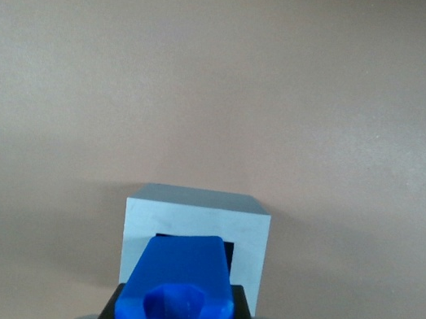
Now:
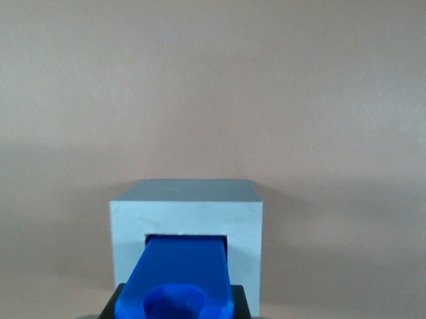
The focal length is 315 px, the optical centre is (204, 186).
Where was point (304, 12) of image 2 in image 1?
[321, 53]
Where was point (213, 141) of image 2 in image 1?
[222, 156]
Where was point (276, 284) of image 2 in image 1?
[262, 299]
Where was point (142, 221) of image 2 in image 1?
[155, 220]
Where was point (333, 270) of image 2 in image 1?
[316, 292]
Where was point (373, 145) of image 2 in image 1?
[367, 181]
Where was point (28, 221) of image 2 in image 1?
[29, 208]
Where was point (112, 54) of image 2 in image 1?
[140, 61]
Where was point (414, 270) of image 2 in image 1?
[389, 301]
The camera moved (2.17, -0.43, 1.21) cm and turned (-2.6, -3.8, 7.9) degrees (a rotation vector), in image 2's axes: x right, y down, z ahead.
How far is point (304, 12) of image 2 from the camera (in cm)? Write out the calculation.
In image 1: (321, 53)
Lens distortion: small
Corrected for the turn = (321, 53) rotated by (2.6, 3.8, -7.9) degrees = (327, 15)
Parallax in x = 327 − 304 = 23 px
Pixels from centre = 327 − 204 = 123 px
Depth = (focal length × move right − pixels from centre × move ahead) ÷ parallax = (315 × 2.17 − 123 × 1.21) ÷ 23 = (683.55 − 148.83) ÷ 23 = 534.72 ÷ 23 = 23.2 cm
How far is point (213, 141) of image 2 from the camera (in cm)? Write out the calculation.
In image 1: (222, 156)
Lens distortion: small
Corrected for the turn = (222, 156) rotated by (2.6, 3.8, -7.9) degrees = (238, 138)
Parallax in x = 238 − 213 = 25 px
Pixels from centre = 238 − 204 = 34 px
Depth = (focal length × move right − pixels from centre × move ahead) ÷ parallax = (315 × 2.17 − 34 × 1.21) ÷ 25 = (683.55 − 41.14) ÷ 25 = 642.41 ÷ 25 = 25.7 cm
